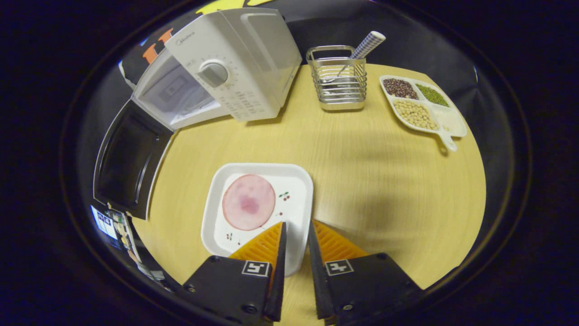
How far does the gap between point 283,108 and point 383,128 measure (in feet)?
0.562

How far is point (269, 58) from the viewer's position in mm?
156

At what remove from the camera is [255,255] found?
8.2cm

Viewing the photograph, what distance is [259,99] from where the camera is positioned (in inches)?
6.86

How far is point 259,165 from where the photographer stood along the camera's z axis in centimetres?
17.7

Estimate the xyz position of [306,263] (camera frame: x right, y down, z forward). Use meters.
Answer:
(0.016, 0.119, 0.124)

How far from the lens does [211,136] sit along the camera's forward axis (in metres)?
0.274

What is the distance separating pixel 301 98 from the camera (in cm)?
24.1

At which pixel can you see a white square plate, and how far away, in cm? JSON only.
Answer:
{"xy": [298, 181], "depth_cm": 16.9}

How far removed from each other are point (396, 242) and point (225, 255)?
0.673ft

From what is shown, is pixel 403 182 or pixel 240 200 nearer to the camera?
pixel 403 182

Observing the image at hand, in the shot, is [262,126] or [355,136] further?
[262,126]

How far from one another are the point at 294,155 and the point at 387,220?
0.483 feet

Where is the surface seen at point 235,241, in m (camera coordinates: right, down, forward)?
(-0.072, 0.109, 0.155)

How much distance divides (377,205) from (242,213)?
160mm

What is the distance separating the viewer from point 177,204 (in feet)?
0.731

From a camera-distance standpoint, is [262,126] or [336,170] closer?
[336,170]

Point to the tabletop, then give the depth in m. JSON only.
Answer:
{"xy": [388, 181], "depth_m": 0.138}

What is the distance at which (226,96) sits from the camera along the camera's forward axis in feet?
0.553
